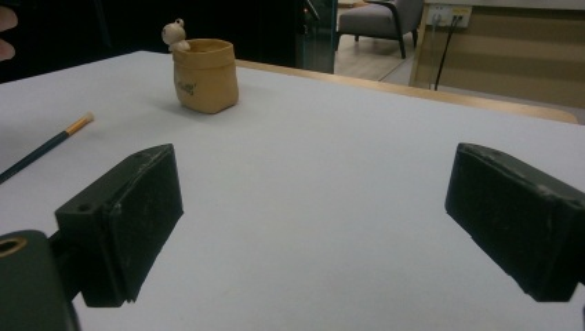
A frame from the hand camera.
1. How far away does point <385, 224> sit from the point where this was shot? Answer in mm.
about 216 millimeters
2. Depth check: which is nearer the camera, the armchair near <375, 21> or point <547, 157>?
point <547, 157>
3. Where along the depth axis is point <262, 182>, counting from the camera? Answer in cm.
about 26.2 centimeters
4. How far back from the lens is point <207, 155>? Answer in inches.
about 11.9 inches
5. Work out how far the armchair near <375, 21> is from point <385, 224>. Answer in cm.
about 342.7 centimeters
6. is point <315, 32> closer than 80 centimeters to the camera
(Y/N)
N
